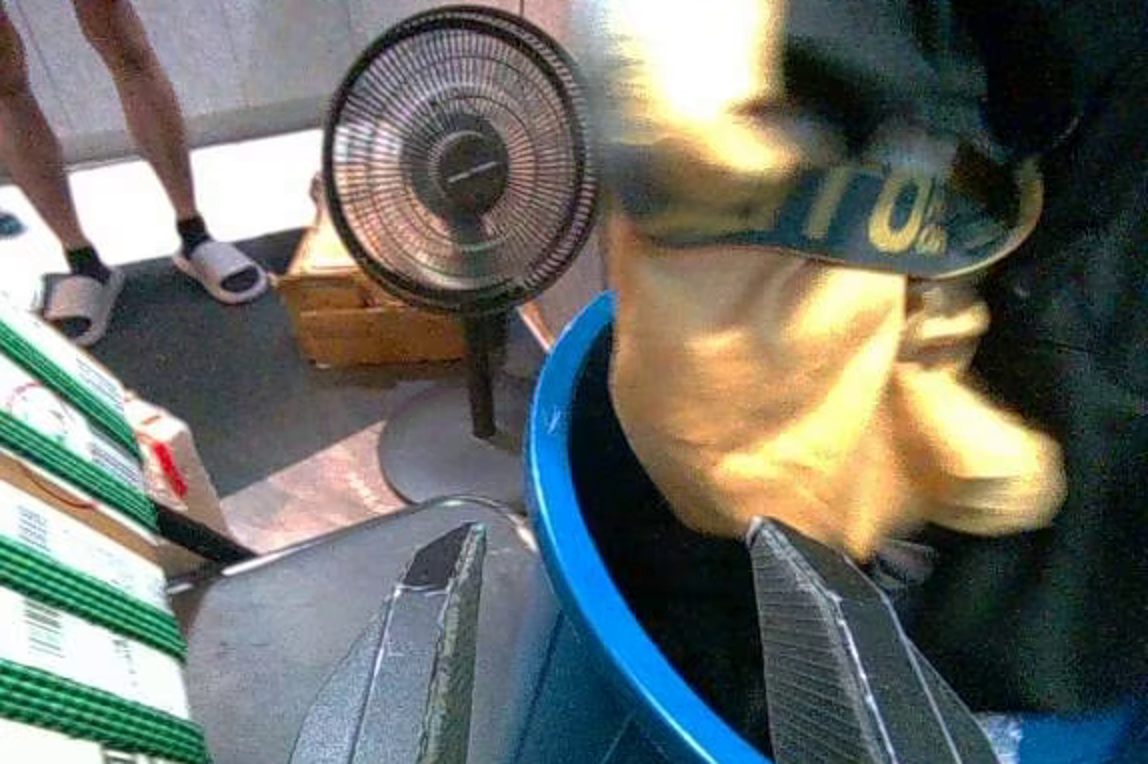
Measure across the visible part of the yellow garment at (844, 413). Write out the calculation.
Actual size ≈ 14.2 cm
Endpoints: (612, 361), (1059, 461)
Apparent size = sqrt((1059 - 612)^2 + (461 - 361)^2) = 458 px
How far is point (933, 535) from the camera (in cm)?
28.1
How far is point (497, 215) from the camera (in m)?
0.931
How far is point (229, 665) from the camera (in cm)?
55.1
